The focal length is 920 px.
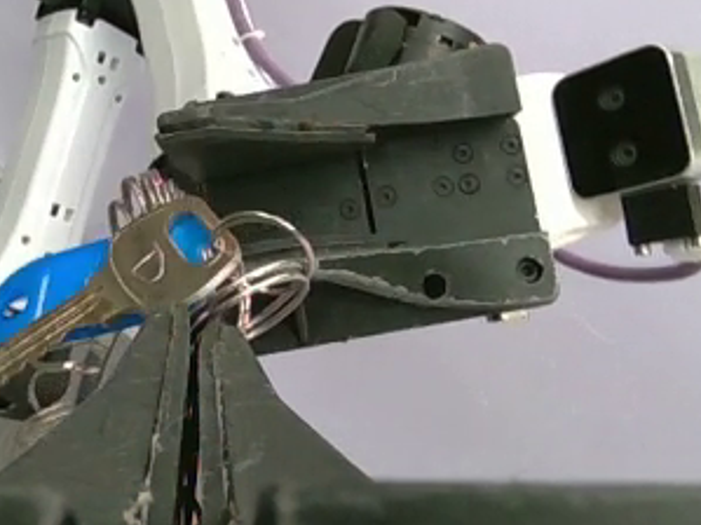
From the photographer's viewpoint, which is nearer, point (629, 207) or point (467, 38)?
point (629, 207)

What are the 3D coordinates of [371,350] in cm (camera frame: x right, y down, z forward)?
(1.9, 8.8, 94.9)

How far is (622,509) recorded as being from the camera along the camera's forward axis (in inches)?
1.45

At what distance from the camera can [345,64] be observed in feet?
1.280

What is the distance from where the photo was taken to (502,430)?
997 millimetres

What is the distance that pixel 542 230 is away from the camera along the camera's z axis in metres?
0.294

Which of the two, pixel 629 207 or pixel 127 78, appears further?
pixel 127 78

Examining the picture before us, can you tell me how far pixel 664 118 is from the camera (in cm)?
28.5

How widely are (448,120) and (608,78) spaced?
0.057 m

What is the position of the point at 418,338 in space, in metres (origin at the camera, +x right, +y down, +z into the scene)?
(0.065, 0.075, 0.938)

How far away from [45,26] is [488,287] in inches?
16.48

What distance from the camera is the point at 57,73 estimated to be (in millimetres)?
558

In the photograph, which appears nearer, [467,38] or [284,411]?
[284,411]

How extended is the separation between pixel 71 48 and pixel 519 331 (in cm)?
53.9

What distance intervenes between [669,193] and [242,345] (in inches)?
7.99

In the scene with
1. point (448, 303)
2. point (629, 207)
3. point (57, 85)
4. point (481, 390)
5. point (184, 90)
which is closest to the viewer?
point (448, 303)

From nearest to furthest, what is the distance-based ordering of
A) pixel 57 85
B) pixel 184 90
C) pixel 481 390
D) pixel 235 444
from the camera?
pixel 235 444, pixel 184 90, pixel 57 85, pixel 481 390

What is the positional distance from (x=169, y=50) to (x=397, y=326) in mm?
269

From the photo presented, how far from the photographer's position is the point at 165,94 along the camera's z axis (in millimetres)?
473

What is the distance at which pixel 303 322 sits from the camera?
266mm

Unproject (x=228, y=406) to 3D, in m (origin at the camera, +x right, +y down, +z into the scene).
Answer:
(-0.013, 0.016, 0.101)

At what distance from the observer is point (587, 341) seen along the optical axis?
36.59 inches
